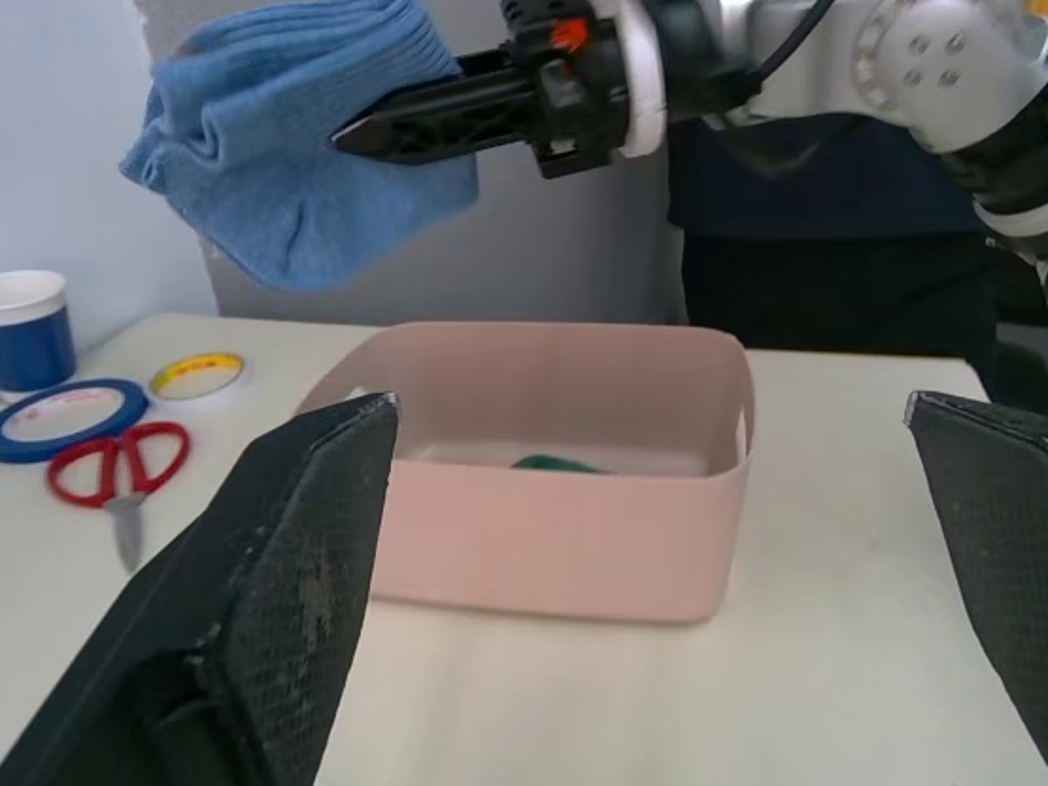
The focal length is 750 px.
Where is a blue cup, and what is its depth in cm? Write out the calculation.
Location: (25, 327)
Edges: (29, 271), (29, 392)
Span in pixels = 392 - 271 = 121 px
Physical span ~ 10.4 cm
Distance = focal length * physical span / span in pixels = 750 * 10.4 / 121 = 64.5 cm
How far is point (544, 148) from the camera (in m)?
0.270
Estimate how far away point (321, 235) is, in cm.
27.1
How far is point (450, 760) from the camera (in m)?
0.309
